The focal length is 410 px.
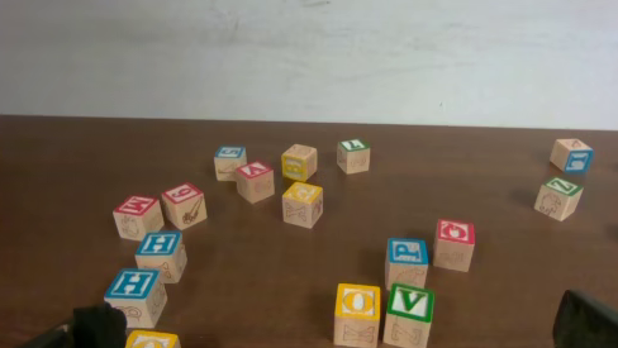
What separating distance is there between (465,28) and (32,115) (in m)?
0.664

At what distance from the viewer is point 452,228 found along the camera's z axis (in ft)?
1.138

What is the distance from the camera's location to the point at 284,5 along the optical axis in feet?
1.803

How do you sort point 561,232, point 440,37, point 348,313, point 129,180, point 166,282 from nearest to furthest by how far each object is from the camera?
point 348,313, point 166,282, point 561,232, point 129,180, point 440,37

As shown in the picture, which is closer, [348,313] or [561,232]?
[348,313]

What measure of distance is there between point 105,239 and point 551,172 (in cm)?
49.9

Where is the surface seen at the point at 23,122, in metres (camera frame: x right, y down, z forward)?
(-0.435, -0.079, 0.644)

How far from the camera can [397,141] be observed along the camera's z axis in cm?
57.0

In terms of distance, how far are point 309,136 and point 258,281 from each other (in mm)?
288

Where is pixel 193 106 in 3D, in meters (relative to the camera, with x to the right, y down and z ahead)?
(-0.175, -0.102, 0.635)

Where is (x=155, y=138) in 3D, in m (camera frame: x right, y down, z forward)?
(-0.214, -0.049, 0.583)

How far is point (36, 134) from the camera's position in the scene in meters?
0.601

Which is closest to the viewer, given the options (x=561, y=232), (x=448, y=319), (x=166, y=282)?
(x=448, y=319)

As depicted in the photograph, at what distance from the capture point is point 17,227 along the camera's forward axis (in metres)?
0.411

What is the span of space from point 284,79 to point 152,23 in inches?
7.69

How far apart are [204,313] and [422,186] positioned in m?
0.274

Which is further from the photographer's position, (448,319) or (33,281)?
(33,281)

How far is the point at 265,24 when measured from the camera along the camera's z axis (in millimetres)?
564

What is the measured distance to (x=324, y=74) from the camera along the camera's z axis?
23.23 inches

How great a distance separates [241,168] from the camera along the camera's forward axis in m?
0.440

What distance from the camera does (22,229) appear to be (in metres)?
0.406

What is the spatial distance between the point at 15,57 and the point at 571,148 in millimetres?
776

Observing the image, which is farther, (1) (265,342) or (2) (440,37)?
(2) (440,37)
